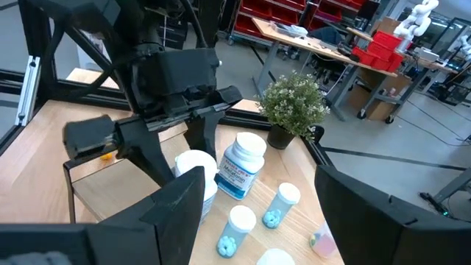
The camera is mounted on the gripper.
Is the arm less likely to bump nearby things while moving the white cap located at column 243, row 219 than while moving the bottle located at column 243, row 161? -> yes
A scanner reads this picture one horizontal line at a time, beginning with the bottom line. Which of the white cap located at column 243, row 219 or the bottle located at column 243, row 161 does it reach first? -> the white cap
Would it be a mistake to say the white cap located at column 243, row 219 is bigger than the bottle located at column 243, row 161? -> yes
